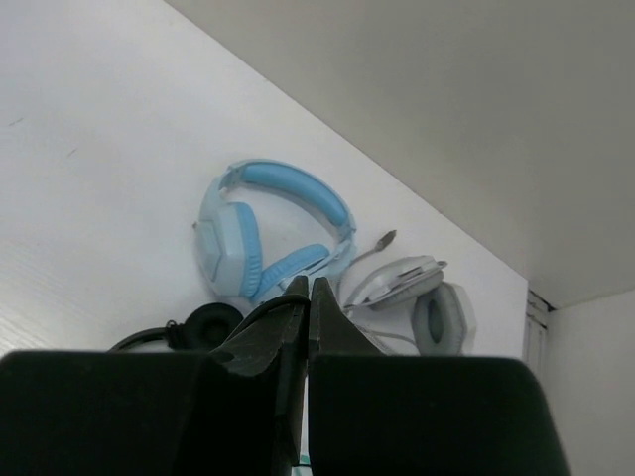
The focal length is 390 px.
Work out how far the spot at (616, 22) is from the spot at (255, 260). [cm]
About 46.7 cm, straight-line.
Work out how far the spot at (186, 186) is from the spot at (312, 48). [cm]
About 28.2 cm, straight-line.
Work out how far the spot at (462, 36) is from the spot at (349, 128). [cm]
About 23.1 cm, straight-line.
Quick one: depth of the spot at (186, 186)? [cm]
Somewhere near 50.3 cm.
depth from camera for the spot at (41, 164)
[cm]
It's 43.1 cm away.
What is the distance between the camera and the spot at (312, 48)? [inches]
22.9 in, roughly.
